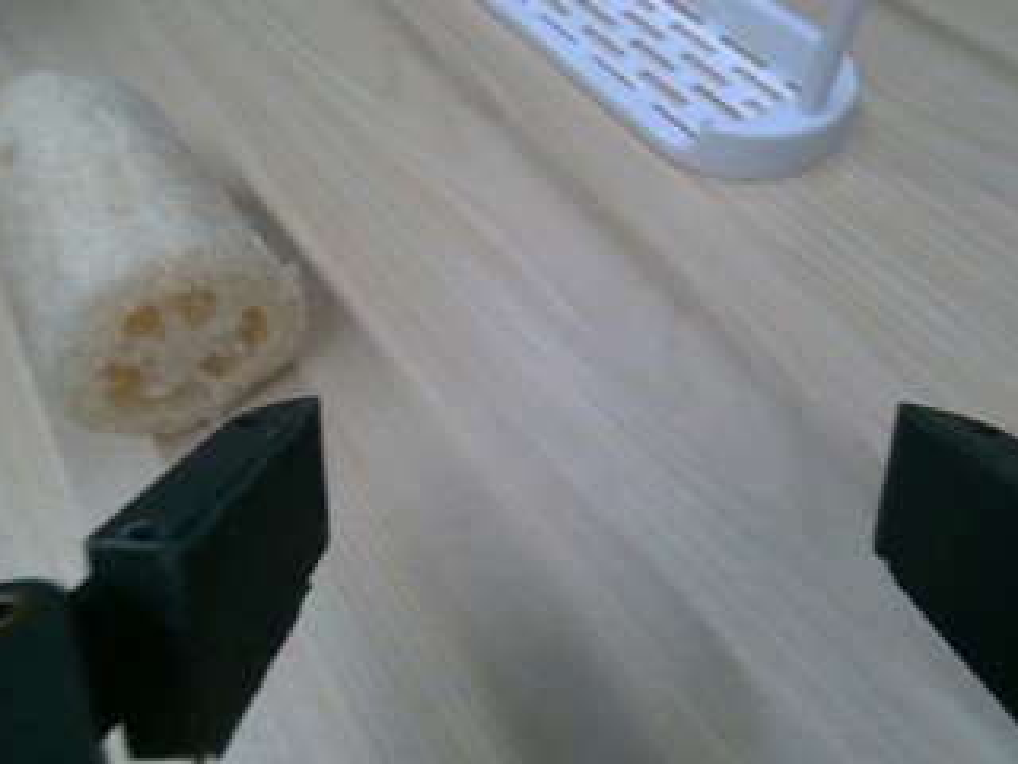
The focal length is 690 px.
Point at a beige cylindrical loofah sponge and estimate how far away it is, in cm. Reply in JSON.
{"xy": [154, 291], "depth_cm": 12.4}
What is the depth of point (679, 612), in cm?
13.8
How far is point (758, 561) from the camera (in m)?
0.143
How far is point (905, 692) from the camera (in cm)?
13.0
